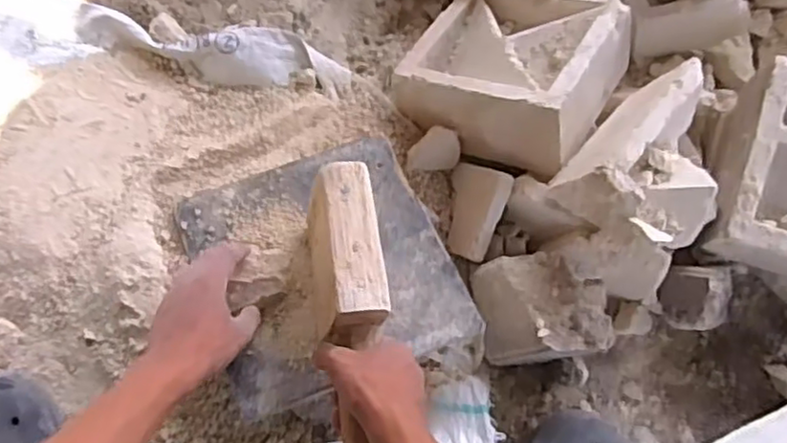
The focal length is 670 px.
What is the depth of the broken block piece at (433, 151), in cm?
76.5
